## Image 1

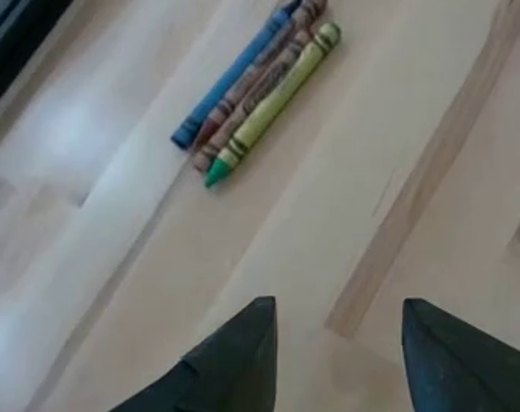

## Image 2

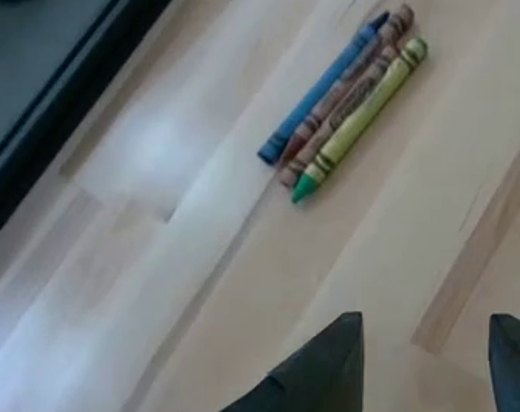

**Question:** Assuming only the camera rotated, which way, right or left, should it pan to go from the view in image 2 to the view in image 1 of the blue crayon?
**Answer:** right

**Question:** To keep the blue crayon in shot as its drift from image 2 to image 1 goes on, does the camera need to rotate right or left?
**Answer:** left

